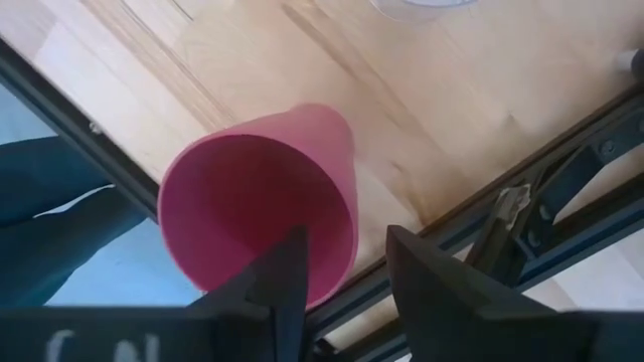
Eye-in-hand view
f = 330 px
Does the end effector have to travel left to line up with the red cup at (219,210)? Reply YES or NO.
YES.
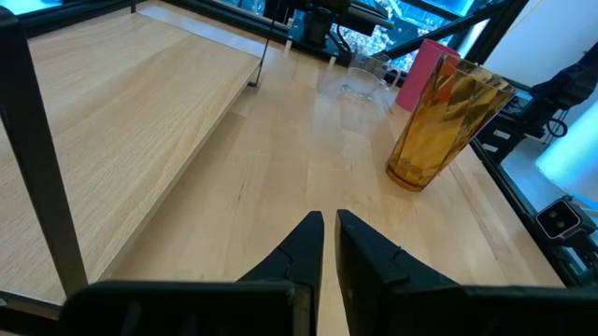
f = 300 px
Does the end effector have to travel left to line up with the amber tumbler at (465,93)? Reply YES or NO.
NO.
